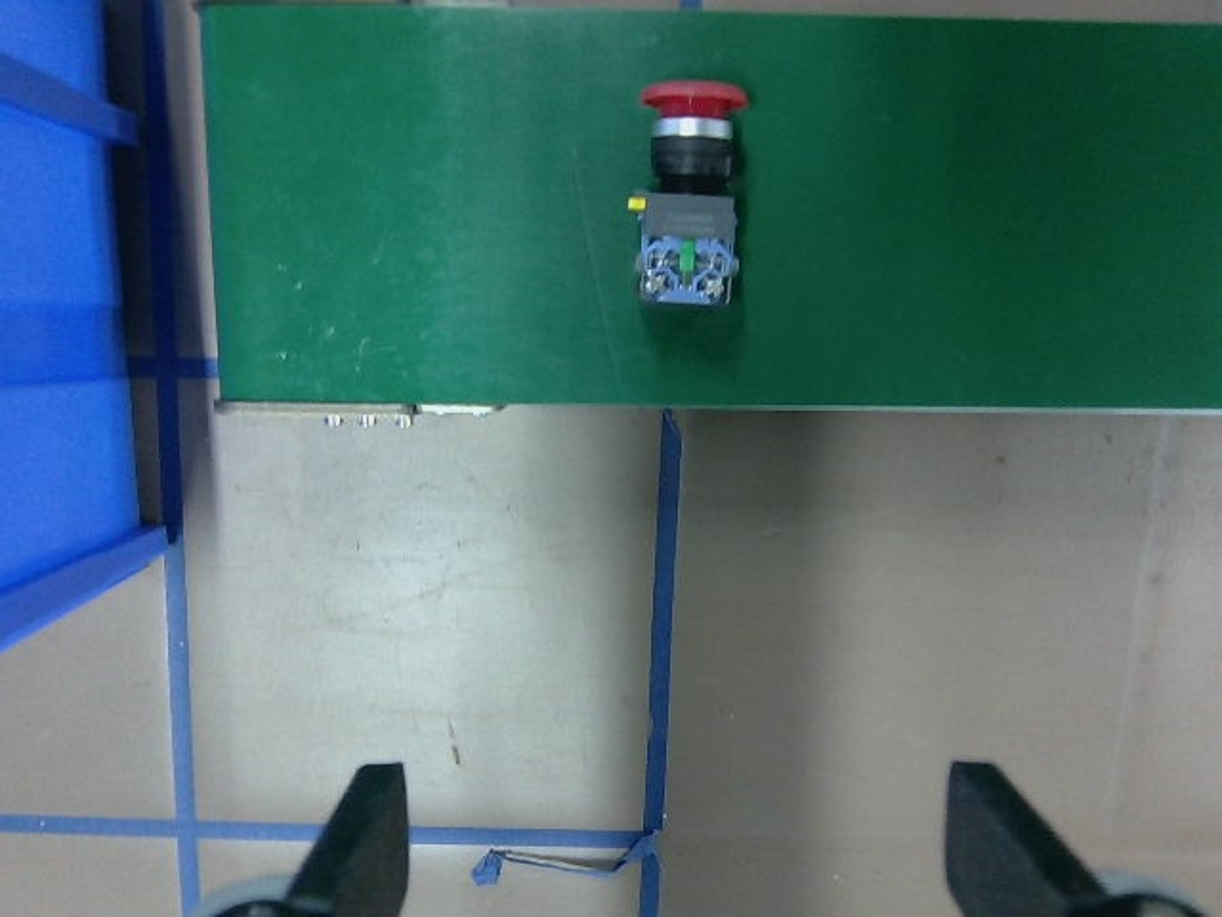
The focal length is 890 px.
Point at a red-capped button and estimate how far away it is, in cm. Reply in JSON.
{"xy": [676, 96], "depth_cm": 32.9}
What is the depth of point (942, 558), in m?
0.439
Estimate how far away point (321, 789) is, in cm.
45.4
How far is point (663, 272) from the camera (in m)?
0.329
